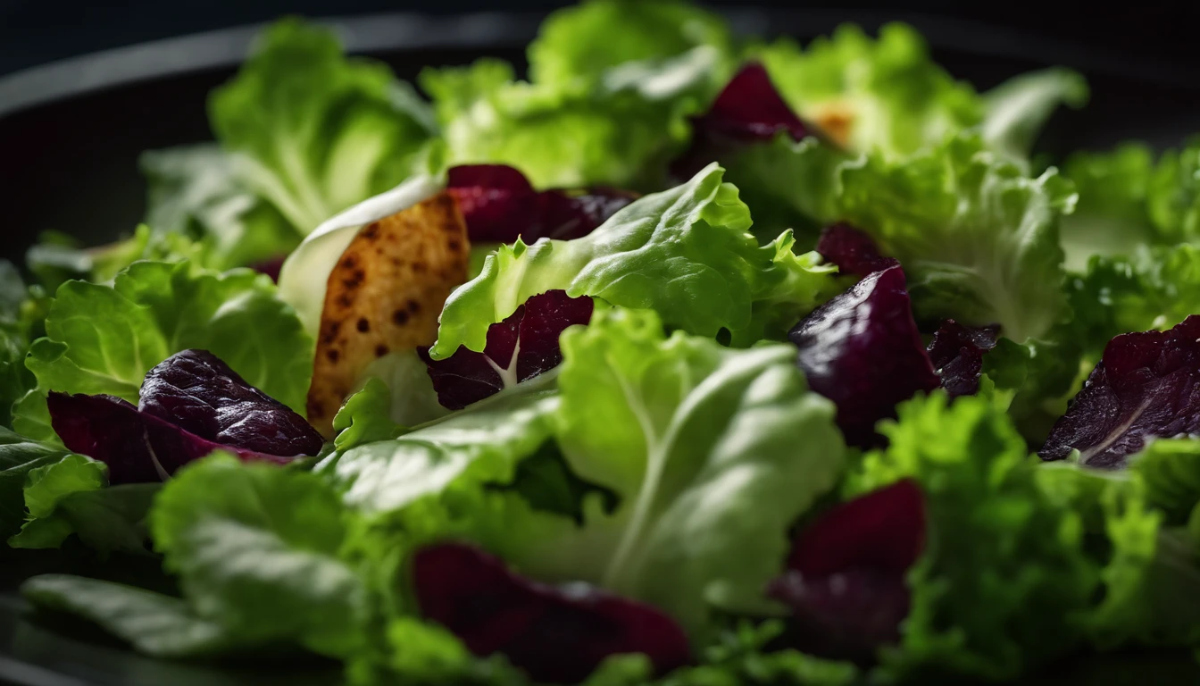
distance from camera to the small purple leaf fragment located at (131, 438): 339 mm.
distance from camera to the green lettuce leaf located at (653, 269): 341 mm.
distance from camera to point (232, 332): 371 mm.
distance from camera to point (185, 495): 297 mm.
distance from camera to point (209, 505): 298 mm.
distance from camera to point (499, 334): 341 mm.
